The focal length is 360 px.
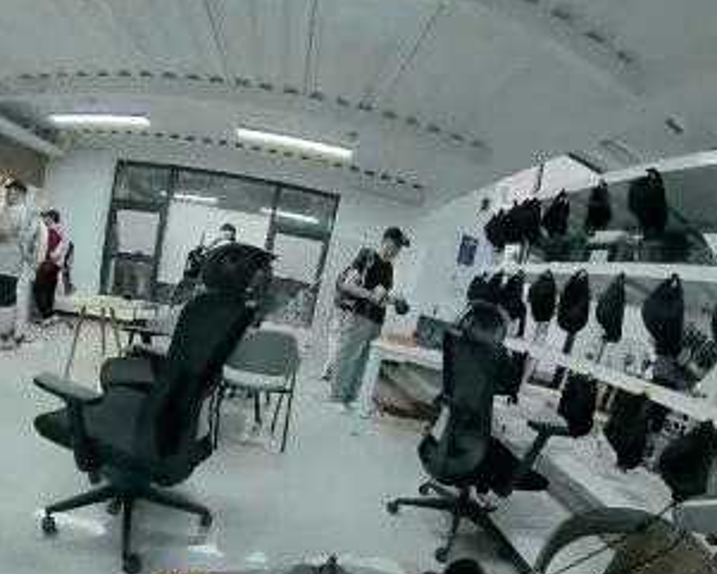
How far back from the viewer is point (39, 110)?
352.7 centimetres

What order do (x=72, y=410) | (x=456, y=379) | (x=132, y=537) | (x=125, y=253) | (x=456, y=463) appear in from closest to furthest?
(x=72, y=410)
(x=132, y=537)
(x=456, y=463)
(x=456, y=379)
(x=125, y=253)

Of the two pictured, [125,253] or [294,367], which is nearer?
[294,367]

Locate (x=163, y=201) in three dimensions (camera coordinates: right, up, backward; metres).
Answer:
(-2.645, 1.311, -4.704)

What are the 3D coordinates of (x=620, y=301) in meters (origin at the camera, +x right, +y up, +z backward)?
(1.005, -0.003, -1.276)

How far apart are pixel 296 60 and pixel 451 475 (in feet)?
10.652

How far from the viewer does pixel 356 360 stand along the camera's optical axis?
3.230 metres

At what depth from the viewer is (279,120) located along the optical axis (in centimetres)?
402.5

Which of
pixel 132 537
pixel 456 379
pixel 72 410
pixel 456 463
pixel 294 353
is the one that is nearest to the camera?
pixel 72 410

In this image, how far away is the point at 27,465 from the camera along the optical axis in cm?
114.6

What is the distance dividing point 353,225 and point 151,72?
3.023 metres

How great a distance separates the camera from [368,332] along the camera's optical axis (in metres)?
3.172

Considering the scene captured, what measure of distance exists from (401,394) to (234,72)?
365.7 centimetres

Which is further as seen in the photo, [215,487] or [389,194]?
[389,194]

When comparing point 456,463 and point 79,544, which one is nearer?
point 79,544

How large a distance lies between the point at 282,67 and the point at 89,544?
3615mm

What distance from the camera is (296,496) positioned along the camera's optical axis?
5.226 feet

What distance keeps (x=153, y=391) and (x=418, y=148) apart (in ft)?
12.398

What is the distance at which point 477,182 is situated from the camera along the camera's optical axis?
444.4 centimetres

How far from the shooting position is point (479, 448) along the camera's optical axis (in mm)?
1389

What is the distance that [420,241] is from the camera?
5.248 m

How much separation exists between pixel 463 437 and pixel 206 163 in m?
4.771

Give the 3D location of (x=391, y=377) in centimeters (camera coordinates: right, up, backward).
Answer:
(44.0, -113.2, -449.1)
